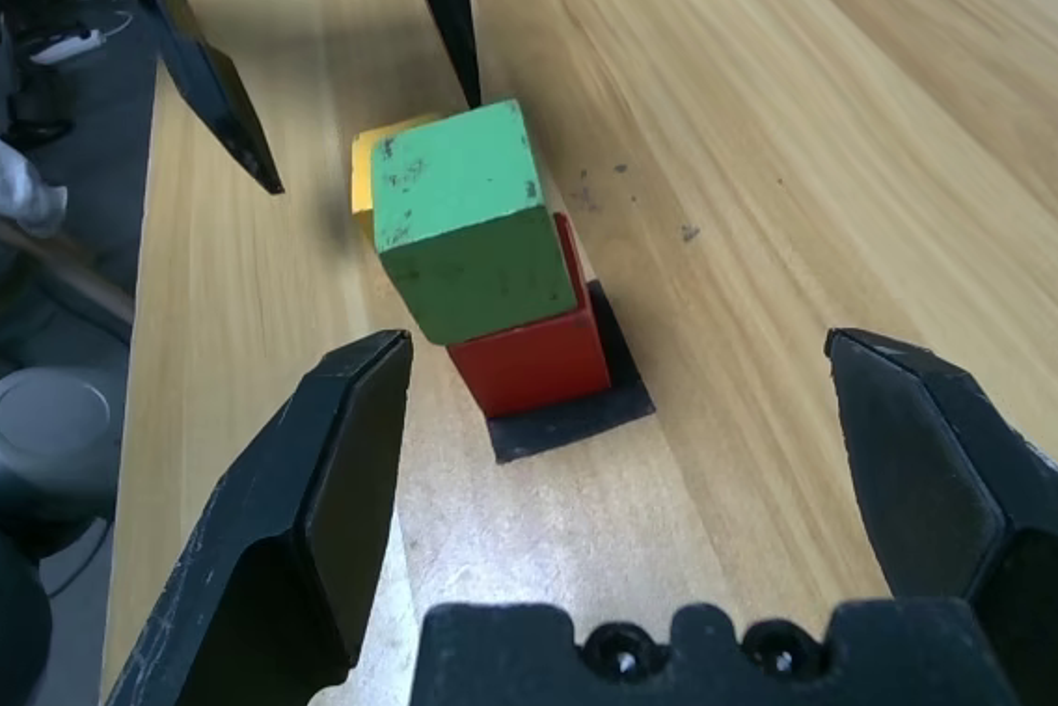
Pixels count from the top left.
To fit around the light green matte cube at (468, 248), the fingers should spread 1.5 inches.
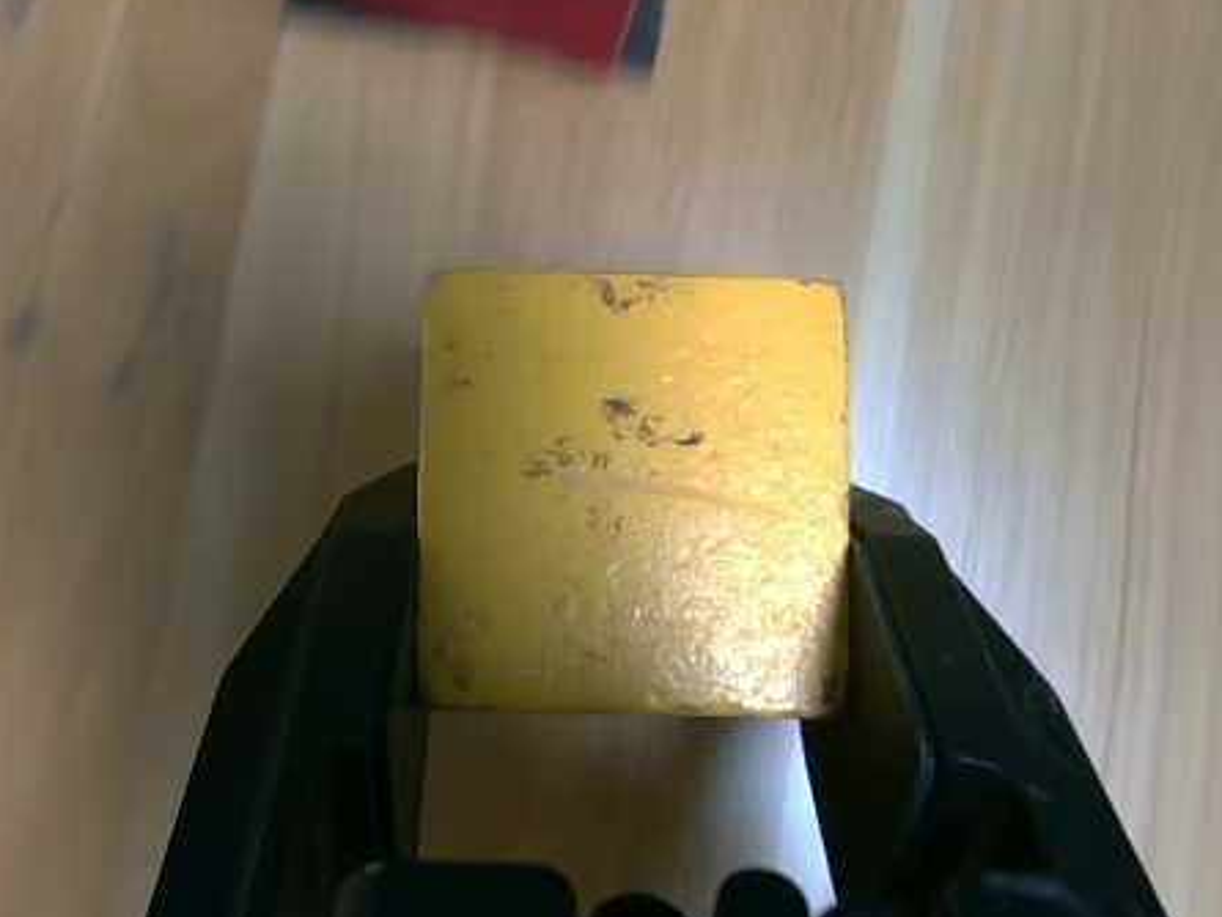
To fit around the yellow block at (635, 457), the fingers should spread 1.5 inches.
